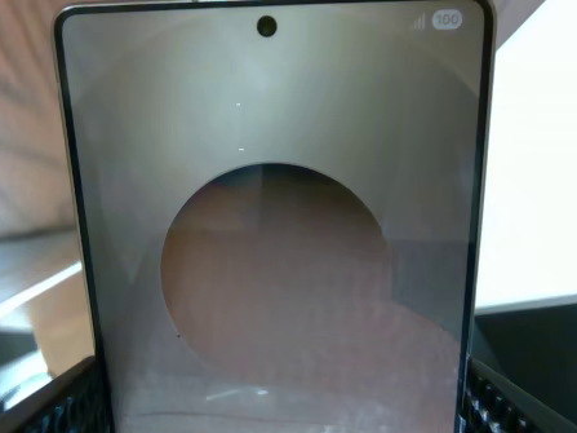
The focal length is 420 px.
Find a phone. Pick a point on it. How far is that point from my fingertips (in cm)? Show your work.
Where the fingertips would meet: pixel (288, 381), depth ≈ 9.5 cm
Phone: pixel (276, 120), depth ≈ 7.9 cm
Forward = object depth - fingertip depth = 7.9 - 9.5 = -1.6 cm
Right of the fingertips ≈ -0.2 cm
Down from the fingertips ≈ -5.5 cm
Total distance = √(forward² + right² + down²) = √((-1.6)² + (-0.2)² + (-5.5)²) = 5.7 cm
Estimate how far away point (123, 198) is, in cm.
8.3
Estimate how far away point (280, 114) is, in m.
0.078
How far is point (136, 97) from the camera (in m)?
0.078
